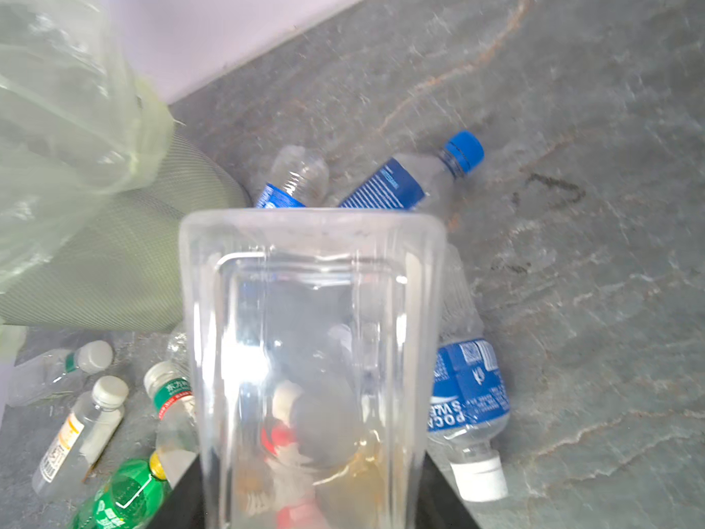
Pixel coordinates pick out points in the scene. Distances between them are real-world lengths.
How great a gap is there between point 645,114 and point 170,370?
0.490 metres

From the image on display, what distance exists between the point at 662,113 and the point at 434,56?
0.646 feet

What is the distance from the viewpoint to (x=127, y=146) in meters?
0.221

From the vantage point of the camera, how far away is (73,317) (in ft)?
0.923

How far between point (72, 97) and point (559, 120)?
36.1cm

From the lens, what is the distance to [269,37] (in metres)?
0.492

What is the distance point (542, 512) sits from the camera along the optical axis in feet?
0.825

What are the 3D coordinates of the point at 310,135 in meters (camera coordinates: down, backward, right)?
(-0.148, -0.419, -0.054)

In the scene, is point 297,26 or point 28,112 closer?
point 28,112

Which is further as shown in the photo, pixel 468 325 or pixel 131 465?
pixel 131 465

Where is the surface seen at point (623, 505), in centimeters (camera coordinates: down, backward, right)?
(14.2, -23.9, 16.7)

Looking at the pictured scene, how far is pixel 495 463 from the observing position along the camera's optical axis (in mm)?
235

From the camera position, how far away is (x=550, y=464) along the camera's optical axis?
25.6 cm

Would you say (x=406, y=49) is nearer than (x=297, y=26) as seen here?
Yes

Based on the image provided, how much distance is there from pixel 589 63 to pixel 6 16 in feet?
1.352

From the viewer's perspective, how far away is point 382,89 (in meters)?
0.392

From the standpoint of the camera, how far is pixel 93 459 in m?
0.410

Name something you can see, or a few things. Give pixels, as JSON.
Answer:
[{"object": "clear bottle", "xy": [313, 343]}]
